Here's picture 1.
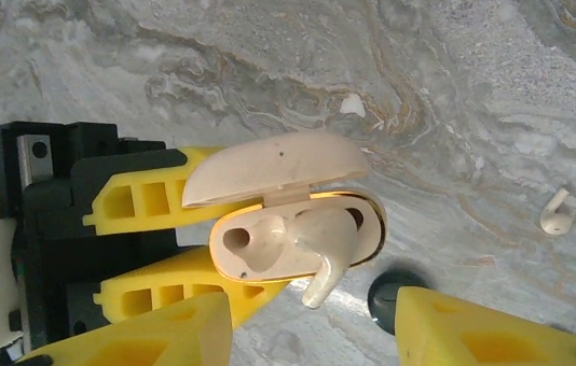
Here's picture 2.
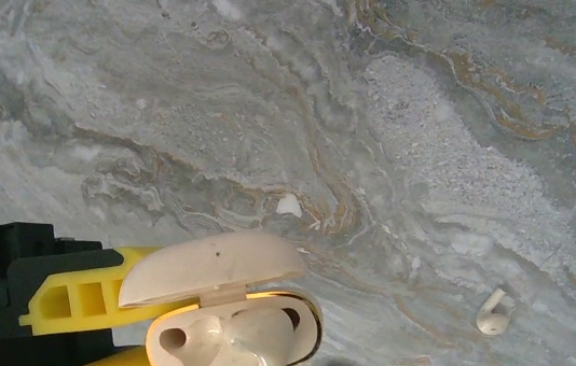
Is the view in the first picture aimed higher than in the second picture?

No

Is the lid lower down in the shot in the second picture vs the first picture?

Yes

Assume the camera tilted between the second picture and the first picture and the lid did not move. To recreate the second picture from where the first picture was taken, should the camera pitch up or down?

Up

